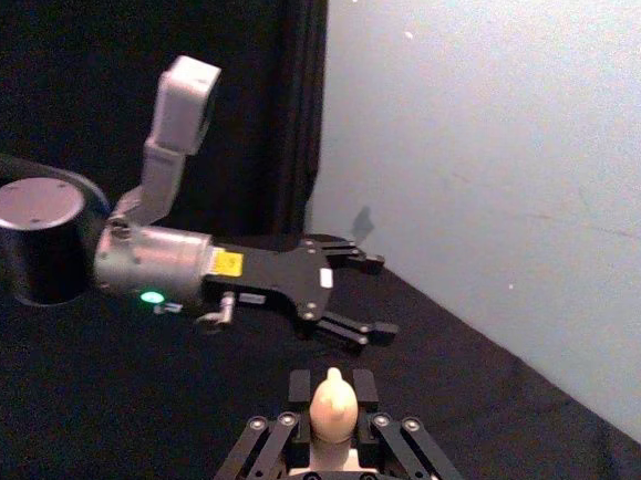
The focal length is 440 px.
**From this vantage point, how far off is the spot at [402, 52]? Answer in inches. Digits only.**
27.4

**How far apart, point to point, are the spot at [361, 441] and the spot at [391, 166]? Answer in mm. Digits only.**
644

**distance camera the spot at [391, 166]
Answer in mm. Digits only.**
739

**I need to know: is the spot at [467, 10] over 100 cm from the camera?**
no

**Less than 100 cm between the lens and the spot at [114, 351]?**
yes

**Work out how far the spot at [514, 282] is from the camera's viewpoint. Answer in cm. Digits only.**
53.1

